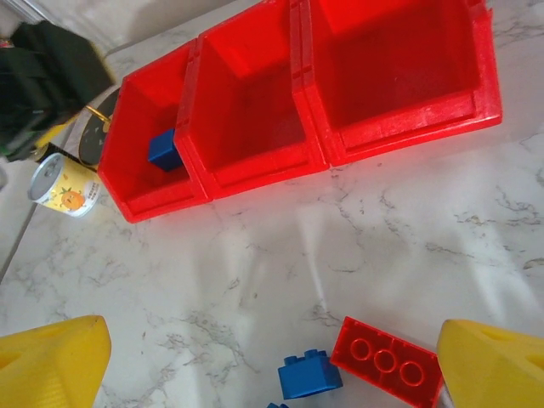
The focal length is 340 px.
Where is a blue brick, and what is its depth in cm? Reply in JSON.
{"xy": [310, 376], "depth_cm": 21.2}
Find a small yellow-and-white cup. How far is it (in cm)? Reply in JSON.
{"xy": [61, 185], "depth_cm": 44.5}
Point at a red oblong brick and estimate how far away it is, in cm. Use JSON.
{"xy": [387, 370], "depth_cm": 20.3}
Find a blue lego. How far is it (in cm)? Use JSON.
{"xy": [163, 149], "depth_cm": 38.7}
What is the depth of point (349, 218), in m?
0.276
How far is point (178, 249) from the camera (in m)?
0.362
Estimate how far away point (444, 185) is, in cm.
24.8
